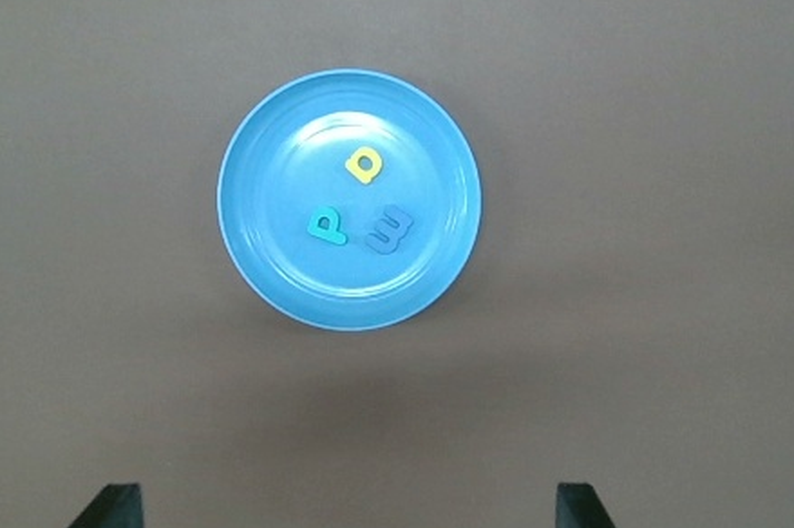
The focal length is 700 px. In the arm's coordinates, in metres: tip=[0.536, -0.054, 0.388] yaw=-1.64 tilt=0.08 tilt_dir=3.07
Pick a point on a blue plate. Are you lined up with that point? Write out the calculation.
Blue plate: at (348, 185)
Spot straight below the gripper: (383, 233)
Offset right in the picture ~ -0.027 m
Offset up in the picture ~ 0.037 m
Picture right, in the arm's axes = (cos(yaw), sin(yaw)) = (cos(-1.64), sin(-1.64)) = (-0.069, -0.998)
Picture up, in the arm's axes = (-sin(yaw), cos(yaw)) = (0.998, -0.069)
Move = offset right * picture right + offset up * picture up = -0.027 * (-0.069, -0.998) + 0.037 * (0.998, -0.069) = (0.039, 0.024) m
Goal = tip + move = (0.536, -0.054) + (0.039, 0.024) = (0.575, -0.030) m
Length of the move = sqrt(0.039**2 + 0.024**2) = 0.046 m
Lined up (within 0.02 m)? 0.046 >= 0.02, so no
